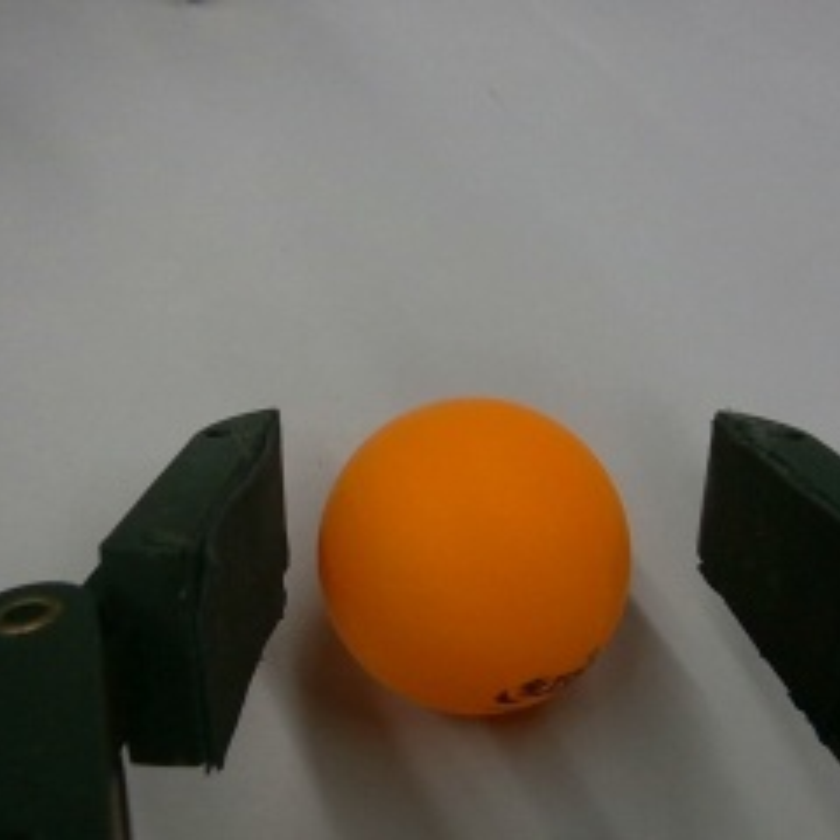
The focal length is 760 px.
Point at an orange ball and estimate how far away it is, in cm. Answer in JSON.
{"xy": [474, 519], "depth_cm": 8.4}
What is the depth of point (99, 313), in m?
0.141
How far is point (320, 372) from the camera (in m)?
0.138
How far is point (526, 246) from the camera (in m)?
0.156
